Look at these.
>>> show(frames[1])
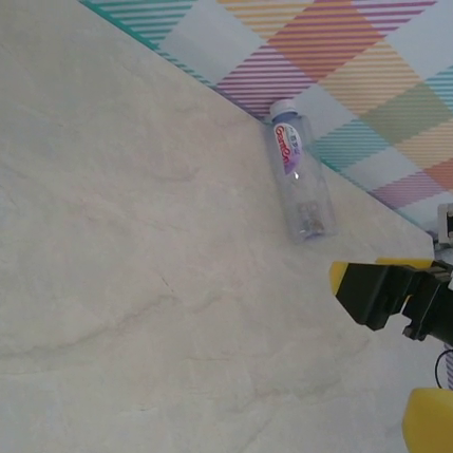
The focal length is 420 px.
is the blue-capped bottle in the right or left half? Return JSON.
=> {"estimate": "right"}
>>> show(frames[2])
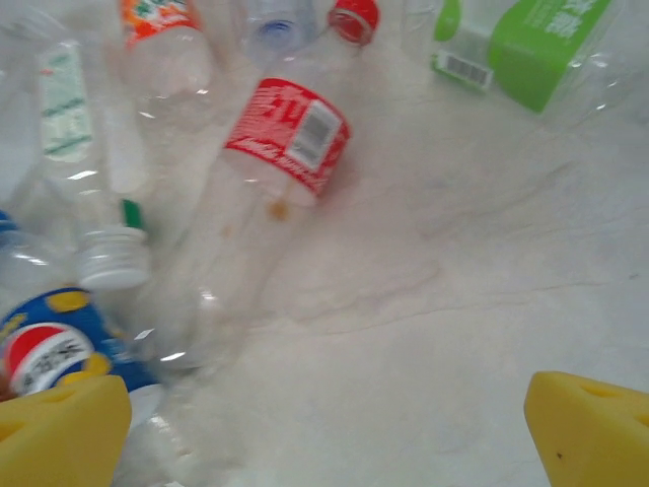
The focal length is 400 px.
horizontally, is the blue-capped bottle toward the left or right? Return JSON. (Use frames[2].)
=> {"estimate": "left"}
